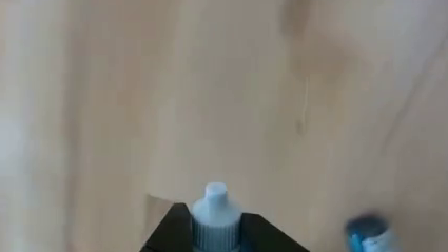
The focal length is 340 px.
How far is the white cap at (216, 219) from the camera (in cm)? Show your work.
Actual size ≈ 1.2 cm
Endpoints: (194, 219), (239, 219)
Size in the image = 239 - 194 = 45 px
Depth = focal length * actual size / size in the image = 340 * 1.2 / 45 = 9.1 cm
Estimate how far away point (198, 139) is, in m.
0.171
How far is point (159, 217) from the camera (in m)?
0.192
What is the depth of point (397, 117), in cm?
14.8
